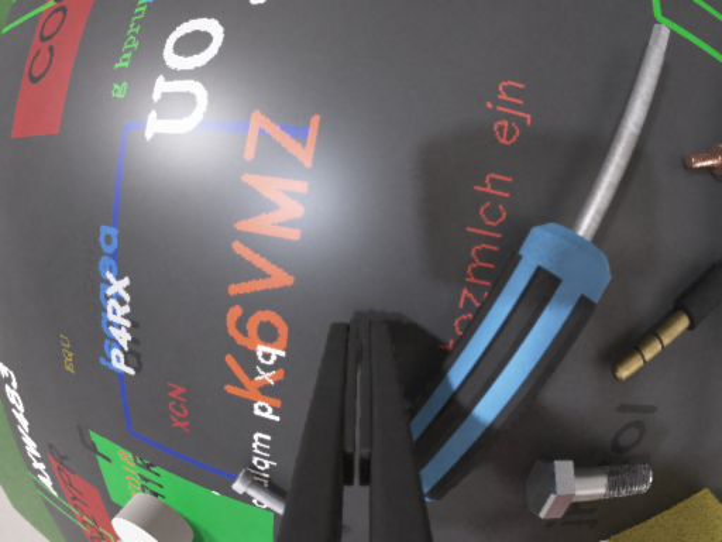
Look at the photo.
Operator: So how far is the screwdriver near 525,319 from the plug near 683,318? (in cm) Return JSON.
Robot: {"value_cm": 6.2}
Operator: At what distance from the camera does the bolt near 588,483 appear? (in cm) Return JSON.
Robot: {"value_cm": 7.7}
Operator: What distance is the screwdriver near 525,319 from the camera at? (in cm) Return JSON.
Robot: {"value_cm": 6.3}
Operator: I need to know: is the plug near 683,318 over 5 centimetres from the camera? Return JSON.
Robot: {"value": true}
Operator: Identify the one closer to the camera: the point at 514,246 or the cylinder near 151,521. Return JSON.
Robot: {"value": "point at 514,246"}
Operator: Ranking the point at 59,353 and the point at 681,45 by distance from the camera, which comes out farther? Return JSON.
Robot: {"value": "point at 59,353"}
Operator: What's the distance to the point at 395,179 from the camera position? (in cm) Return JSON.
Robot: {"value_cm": 8.3}
